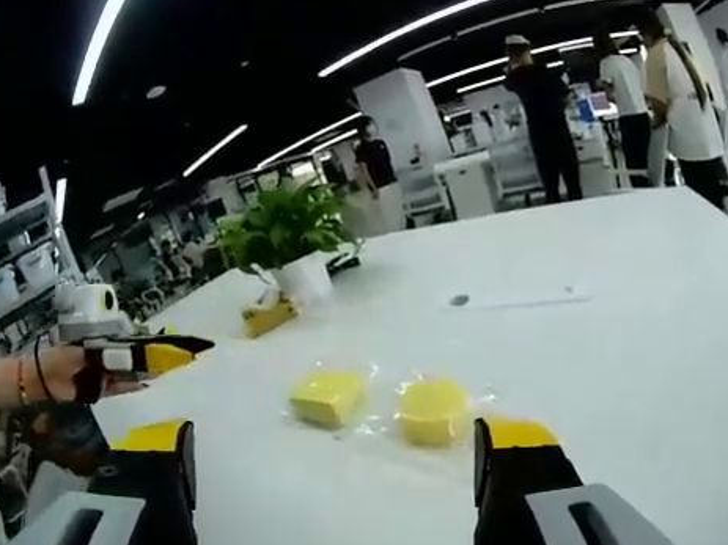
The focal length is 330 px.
By my estimate, the point at (151, 267) is 4.9 m from the camera.
From the viewpoint of this photo, the point at (477, 192) is 3.1 m away.
The point at (371, 95) sits 5.3 m from the camera.
Out of the point at (456, 506) and the point at (183, 277), the one further from the camera is the point at (183, 277).
Of the point at (310, 198) and the point at (156, 396), the one nearer the lens is the point at (156, 396).
